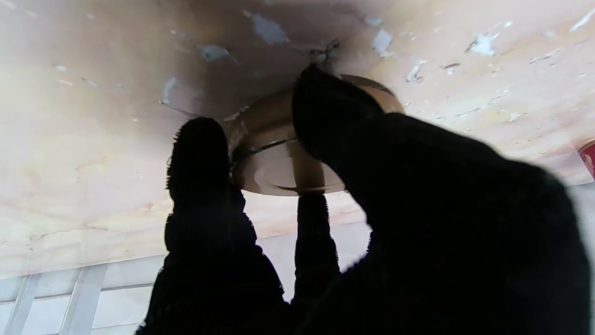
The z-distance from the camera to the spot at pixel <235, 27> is 3 in.
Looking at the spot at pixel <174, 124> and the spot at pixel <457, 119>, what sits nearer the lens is the spot at pixel <174, 124>.
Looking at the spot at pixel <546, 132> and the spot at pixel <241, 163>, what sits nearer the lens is the spot at pixel <241, 163>.
